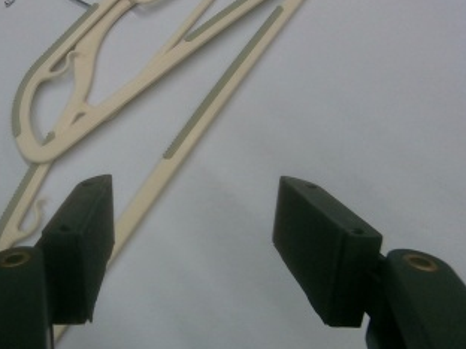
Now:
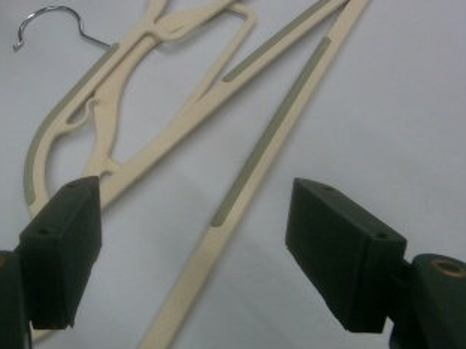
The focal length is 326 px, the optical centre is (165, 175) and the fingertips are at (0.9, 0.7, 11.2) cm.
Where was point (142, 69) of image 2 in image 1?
[118, 27]
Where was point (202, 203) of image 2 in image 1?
[159, 140]
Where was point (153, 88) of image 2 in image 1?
[126, 45]
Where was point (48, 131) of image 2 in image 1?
[33, 78]
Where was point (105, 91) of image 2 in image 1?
[84, 45]
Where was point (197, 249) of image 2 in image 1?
[150, 177]
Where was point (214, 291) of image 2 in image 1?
[161, 209]
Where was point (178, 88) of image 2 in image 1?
[147, 45]
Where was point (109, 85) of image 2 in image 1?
[88, 40]
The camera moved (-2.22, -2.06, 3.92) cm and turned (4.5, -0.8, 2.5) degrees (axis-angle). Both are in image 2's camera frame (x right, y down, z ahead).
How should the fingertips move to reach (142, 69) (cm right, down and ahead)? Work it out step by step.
In image 1: (118, 27)
Lens distortion: small
Without the rotation = (118, 27) rotated by (-4.5, 0.8, -2.5) degrees = (118, 59)
Parallax in x = 118 - 142 = -24 px
Pixels from centre = 118 - 165 = -47 px
Depth = (focal length · move right - pixels from centre · move ahead) / parallax = (326 · (-2.22) - (-47) · 3.92) / (-24) = (-723.72 - (-184.24)) / (-24) = -539.48 / (-24) = 22.5 cm
Right of the camera = (x - centre x) · depth / focal length = (142 - 165) · 22.5 / 326 = -1.6 cm
Down from the camera = (y - centre y) · depth / focal length = (69 - 175) · 22.5 / 326 = -7.3 cm
Offset = (right, down, depth) - fingertips = (-1.6, -7.3, 22.5) - (0.9, 0.7, 11.2) = (-2.5, -8.0, 11.3) cm
Between the fingers? no
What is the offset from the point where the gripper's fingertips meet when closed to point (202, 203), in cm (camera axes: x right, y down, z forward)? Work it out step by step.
In image 1: (159, 140)
Lens distortion: small
Without the rotation = (159, 140) rotated by (-4.5, 0.8, -2.5) degrees = (163, 166)
Parallax in x = 163 - 202 = -39 px
Pixels from centre = 163 - 165 = -2 px
Depth = (focal length · move right - pixels from centre · move ahead) / parallax = (326 · (-2.22) - (-2) · 3.92) / (-39) = (-723.72 - (-7.84)) / (-39) = -715.88 / (-39) = 18.4 cm
Right of the camera = (x - centre x) · depth / focal length = (202 - 165) · 18.4 / 326 = 2.1 cm
Down from the camera = (y - centre y) · depth / focal length = (203 - 175) · 18.4 / 326 = 1.6 cm
Offset = (right, down, depth) - fingertips = (2.1, 1.6, 18.4) - (0.9, 0.7, 11.2) = (1.2, 0.9, 7.2) cm
Between the fingers? no
